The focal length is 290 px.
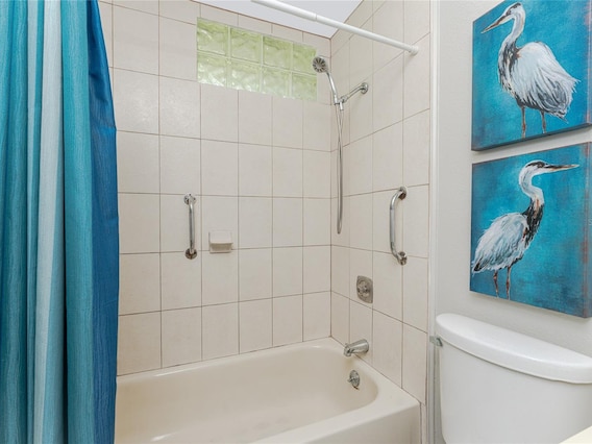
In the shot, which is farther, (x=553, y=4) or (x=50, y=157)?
(x=553, y=4)

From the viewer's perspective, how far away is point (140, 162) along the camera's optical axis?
1.41 m

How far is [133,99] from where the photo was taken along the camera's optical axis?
1.39 m

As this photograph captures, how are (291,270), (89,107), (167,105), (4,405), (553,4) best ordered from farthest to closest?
1. (291,270)
2. (167,105)
3. (553,4)
4. (89,107)
5. (4,405)

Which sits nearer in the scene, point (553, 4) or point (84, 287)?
point (84, 287)

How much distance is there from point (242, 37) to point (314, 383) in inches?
78.8

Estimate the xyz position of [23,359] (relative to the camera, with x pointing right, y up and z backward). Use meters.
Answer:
(-0.51, -0.26, -0.55)

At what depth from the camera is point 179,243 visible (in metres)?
1.49

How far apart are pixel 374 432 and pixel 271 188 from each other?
3.99ft

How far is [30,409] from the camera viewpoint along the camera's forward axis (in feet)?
1.77

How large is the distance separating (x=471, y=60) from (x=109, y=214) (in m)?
1.21

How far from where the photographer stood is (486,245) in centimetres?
92

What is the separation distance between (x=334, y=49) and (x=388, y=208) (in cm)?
112

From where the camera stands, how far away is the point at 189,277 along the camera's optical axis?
1.52 meters

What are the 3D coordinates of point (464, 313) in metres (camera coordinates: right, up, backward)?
(0.57, -0.31, -1.01)

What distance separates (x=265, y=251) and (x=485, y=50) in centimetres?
128

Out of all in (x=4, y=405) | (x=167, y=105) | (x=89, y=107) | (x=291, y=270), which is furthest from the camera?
(x=291, y=270)

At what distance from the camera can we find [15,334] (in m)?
0.53

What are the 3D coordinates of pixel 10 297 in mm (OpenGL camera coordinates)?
(-525, -139, -535)

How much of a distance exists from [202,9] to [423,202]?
147 centimetres

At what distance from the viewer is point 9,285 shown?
1.75 ft

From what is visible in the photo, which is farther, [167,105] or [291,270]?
[291,270]

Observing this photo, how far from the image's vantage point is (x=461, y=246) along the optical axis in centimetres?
102
